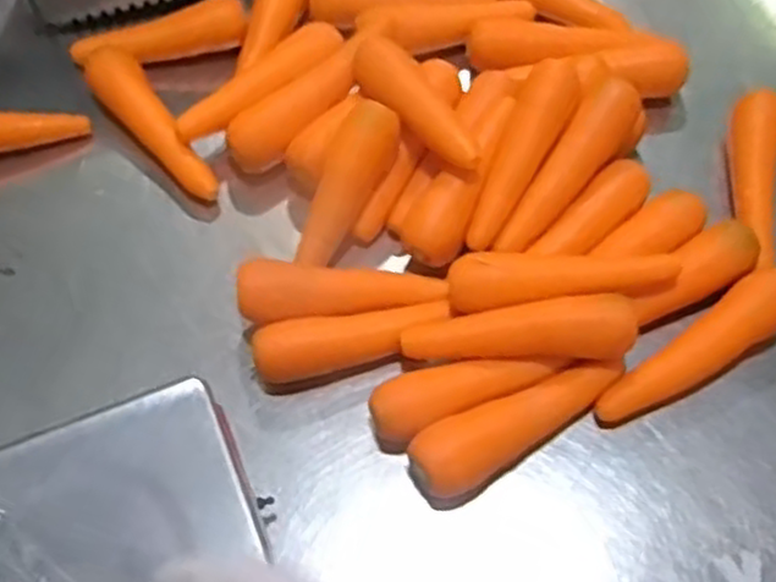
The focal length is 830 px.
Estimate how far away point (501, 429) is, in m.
0.60
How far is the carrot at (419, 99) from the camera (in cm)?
68.7
